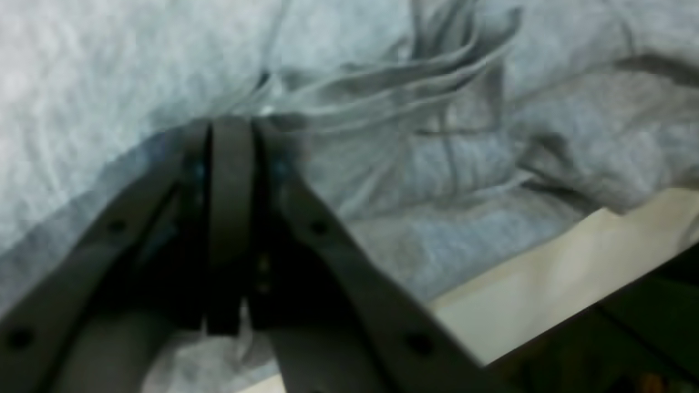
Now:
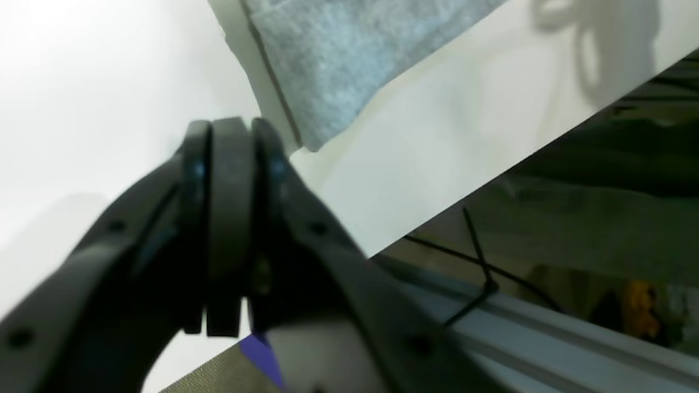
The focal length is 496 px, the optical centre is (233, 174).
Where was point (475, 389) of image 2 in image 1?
on the gripper
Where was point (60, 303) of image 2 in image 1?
on the gripper
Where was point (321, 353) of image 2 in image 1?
on the gripper
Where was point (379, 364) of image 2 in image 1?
on the gripper
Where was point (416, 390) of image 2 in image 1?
on the gripper
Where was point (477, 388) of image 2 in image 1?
on the gripper
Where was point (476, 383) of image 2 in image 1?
on the gripper
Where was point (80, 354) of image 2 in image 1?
on the gripper
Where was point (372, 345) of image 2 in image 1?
on the gripper
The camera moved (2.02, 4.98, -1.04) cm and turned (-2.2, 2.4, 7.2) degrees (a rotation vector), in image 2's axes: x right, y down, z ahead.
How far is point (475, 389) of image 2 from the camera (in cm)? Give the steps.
In image 1: it moves with the camera, so can't triangulate
Depth by eye ≈ 5.8 cm
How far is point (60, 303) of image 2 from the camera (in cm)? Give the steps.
In image 1: it moves with the camera, so can't triangulate
Depth by eye ≈ 6.9 cm
